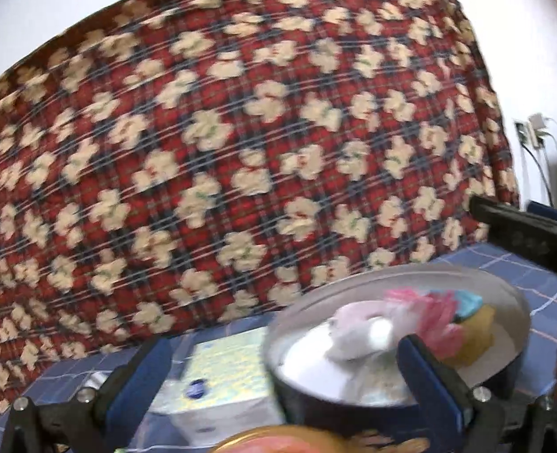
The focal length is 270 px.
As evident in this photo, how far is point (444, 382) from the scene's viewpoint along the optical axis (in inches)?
2.59

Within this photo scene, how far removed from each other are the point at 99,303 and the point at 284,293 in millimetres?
349

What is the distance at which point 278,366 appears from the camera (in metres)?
0.263

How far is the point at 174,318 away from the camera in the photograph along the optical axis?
1.435 feet

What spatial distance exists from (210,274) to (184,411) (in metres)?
0.274

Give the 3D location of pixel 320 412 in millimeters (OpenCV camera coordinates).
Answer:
(27, 120, 145)

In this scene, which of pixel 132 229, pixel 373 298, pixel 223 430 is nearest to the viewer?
pixel 223 430

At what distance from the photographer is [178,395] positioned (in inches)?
7.77

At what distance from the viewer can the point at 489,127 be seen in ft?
1.623

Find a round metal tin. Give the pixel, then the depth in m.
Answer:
[508,311], 0.196 m

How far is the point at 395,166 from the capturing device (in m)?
0.492

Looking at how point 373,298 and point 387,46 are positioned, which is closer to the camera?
point 373,298

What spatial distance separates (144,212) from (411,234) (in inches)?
19.64

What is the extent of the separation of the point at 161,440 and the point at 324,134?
0.498 metres

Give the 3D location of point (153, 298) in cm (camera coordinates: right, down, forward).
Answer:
(-21.9, 12.0, 42.4)

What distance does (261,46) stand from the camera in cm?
42.3

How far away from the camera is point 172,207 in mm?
413

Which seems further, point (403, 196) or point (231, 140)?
point (403, 196)
